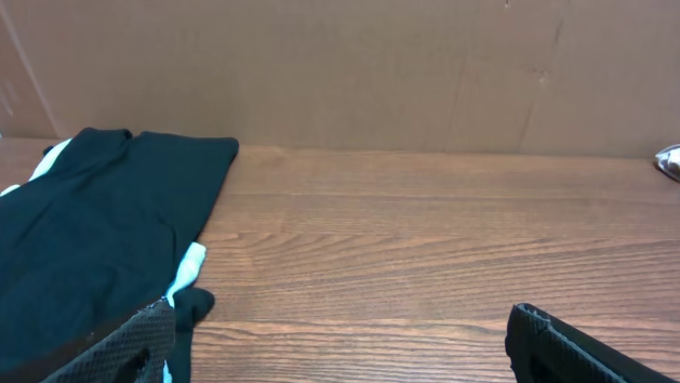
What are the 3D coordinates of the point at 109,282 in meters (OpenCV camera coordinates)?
(-0.185, 0.073, 0.280)

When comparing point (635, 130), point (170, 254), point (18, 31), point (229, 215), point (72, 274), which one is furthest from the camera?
point (635, 130)

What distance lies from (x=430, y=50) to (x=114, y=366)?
56.3cm

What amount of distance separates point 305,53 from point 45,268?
1.348 feet

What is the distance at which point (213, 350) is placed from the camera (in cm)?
26.9

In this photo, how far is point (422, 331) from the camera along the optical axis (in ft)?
0.96

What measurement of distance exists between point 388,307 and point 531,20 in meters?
0.49

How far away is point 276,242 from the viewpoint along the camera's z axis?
38.5 centimetres

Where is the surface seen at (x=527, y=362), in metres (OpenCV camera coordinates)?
(0.046, 0.042, 0.086)

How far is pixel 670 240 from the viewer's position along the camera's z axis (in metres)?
0.43

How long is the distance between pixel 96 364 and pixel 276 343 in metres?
0.23

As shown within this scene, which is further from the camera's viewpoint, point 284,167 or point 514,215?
point 284,167

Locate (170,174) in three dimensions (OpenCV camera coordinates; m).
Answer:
(-0.220, -0.022, 0.454)

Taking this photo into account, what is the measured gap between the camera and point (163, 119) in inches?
22.74

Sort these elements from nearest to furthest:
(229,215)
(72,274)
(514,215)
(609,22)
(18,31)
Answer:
(72,274) → (229,215) → (514,215) → (18,31) → (609,22)

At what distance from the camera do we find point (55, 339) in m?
0.23

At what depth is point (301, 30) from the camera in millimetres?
512

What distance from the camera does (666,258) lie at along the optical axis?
0.40 metres

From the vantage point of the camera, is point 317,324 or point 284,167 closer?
point 317,324

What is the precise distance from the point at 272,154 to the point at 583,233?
1.496 ft

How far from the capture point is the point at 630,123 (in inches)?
24.86

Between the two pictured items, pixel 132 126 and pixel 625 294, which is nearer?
pixel 625 294

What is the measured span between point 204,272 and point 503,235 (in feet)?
1.11
